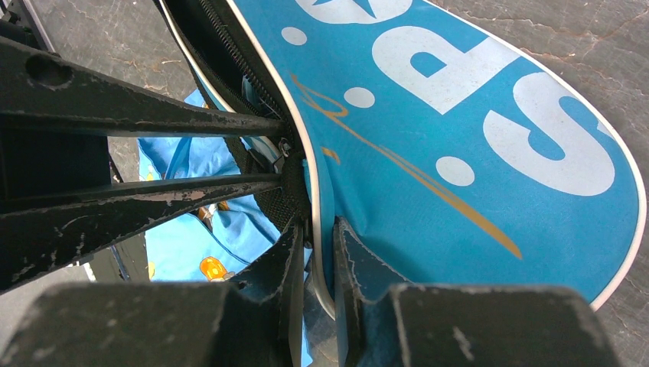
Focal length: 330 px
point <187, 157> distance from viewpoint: 372 mm
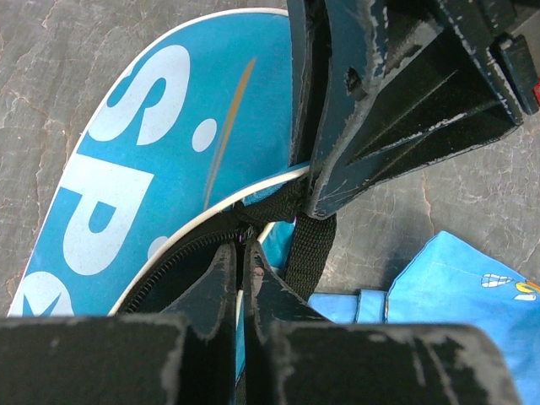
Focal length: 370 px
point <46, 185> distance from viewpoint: 289 mm
